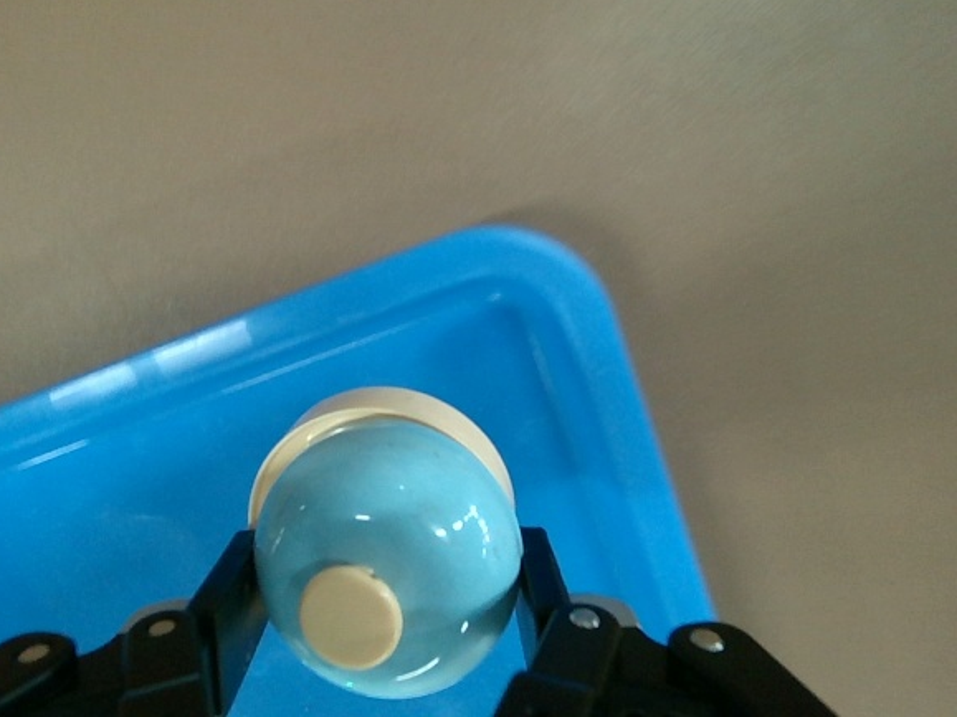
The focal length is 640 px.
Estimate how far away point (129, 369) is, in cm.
18.6
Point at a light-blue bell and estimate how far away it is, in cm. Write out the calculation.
Position in the image: (389, 560)
Endpoints: (257, 565), (518, 521)
Span in pixels = sqrt((518 - 257)^2 + (565 - 521)^2) = 265 px
Real span ≈ 5.4 cm
Distance from the camera = focal length * real span / span in pixels = 640 * 5.4 / 265 = 13.0 cm
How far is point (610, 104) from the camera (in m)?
0.196
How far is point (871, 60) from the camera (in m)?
0.188
